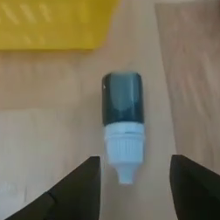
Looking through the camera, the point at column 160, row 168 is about 129 millimeters away.
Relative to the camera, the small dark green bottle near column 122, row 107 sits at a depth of 122 millimeters.
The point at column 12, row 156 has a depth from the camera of 131 millimeters.
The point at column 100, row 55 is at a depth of 148 millimeters.
